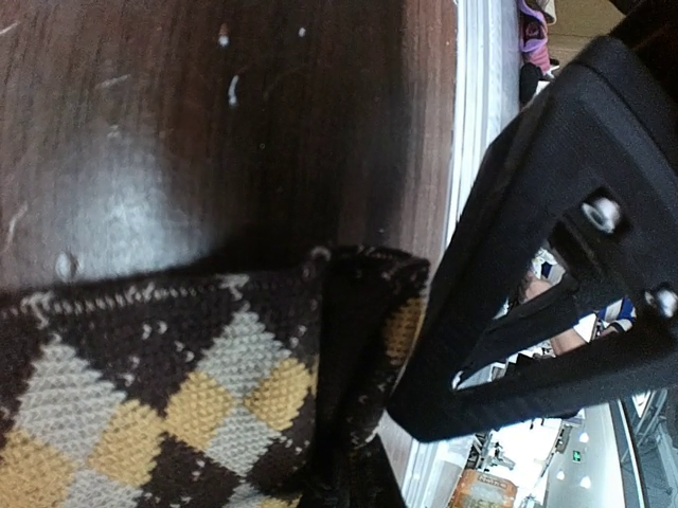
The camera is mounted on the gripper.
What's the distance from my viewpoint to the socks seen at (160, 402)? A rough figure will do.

~4 cm

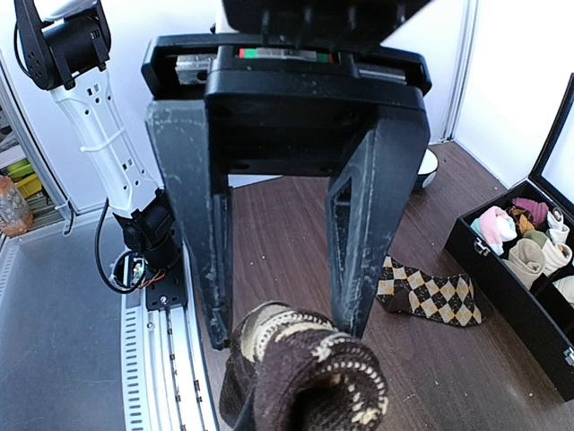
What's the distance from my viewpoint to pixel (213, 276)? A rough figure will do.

~9 cm

